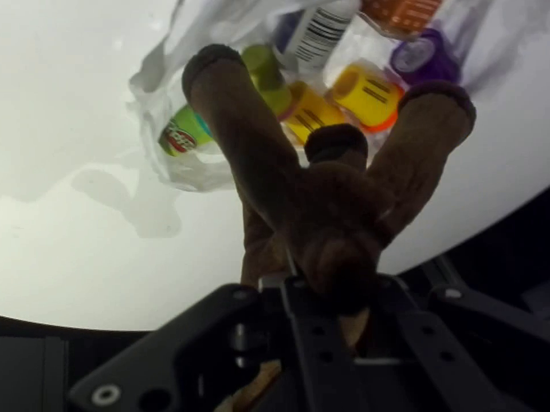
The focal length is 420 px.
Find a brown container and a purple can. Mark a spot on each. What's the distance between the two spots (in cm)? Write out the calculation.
Brown container: at (399, 18), depth ≈ 32.6 cm
Purple can: at (421, 60), depth ≈ 38.3 cm
Offset in the image plane ≈ 4.4 cm
Depth offset = 38.3 − 32.6 = 5.7 cm
Straight-line distance = √(offset in the image plane² + depth offset²) = √(4.4² + 5.7²) = 7.2 cm
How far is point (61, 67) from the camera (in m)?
0.345
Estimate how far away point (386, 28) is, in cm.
34.2
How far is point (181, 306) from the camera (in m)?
0.781
